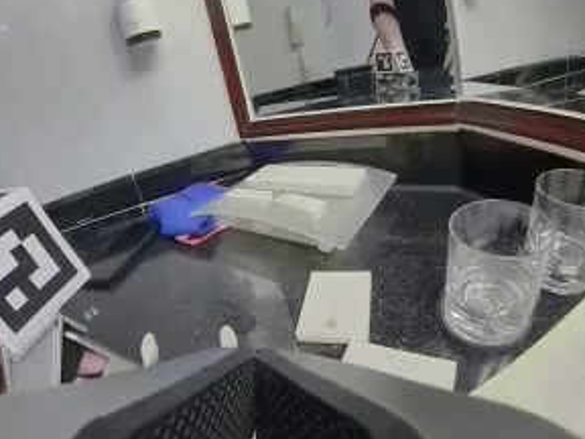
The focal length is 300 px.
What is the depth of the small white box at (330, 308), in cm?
27.2
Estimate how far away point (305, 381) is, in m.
0.083
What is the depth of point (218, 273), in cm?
38.1
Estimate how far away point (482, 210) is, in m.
0.213
